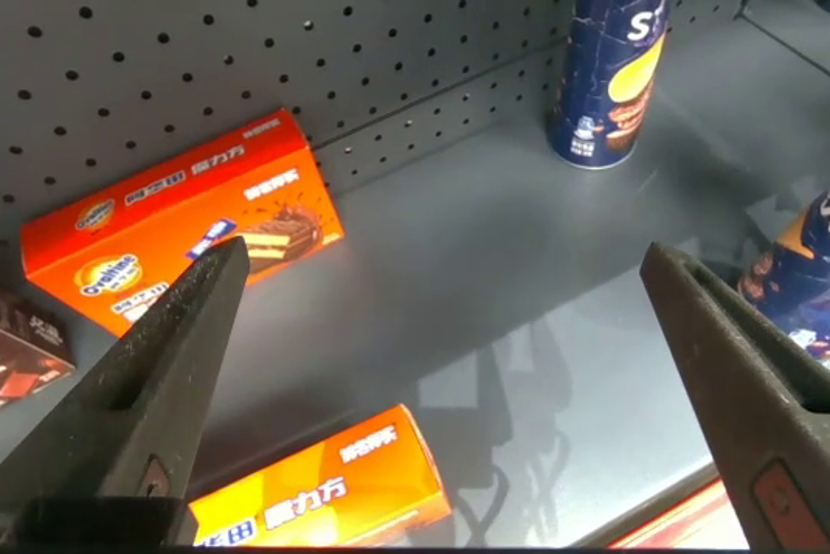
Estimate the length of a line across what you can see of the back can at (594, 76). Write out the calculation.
Physical size ≈ 5.6 cm
Endpoints: (564, 70), (650, 89)
Apparent size = √((650 - 564)² + (89 - 70)²) = 88 px
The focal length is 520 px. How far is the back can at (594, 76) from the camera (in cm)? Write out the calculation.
Distance from the camera = focal length × physical size / apparent size = 520 × 5.6 / 88 = 33.1 cm
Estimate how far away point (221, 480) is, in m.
0.31
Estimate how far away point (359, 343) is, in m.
0.34
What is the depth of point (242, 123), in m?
0.32
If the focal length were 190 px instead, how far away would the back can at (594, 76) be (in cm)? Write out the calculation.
Distance from the camera = focal length × physical size / apparent size = 190 × 5.6 / 88 = 12.1 cm
